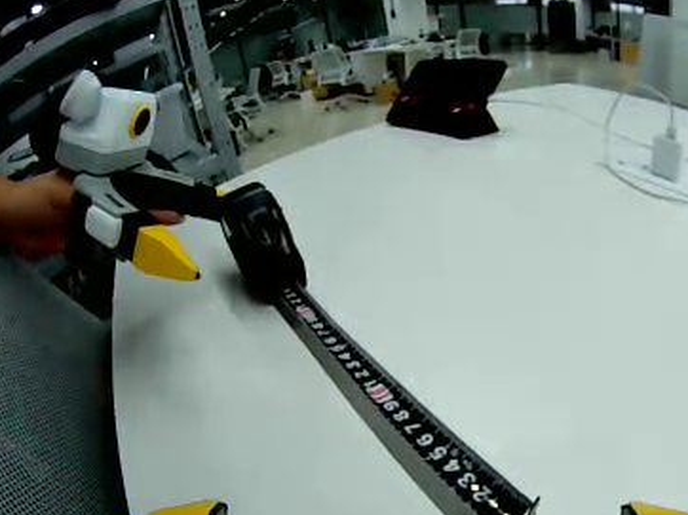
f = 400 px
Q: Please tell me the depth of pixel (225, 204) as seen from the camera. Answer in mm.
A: 321 mm.
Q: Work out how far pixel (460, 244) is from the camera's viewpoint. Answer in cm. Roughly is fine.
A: 32 cm.
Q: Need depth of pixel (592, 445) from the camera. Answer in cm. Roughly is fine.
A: 15 cm.
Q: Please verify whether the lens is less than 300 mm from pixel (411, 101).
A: Nope.
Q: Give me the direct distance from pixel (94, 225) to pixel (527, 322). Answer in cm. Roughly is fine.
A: 29 cm.
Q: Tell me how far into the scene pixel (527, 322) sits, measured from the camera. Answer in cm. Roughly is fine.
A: 23 cm.
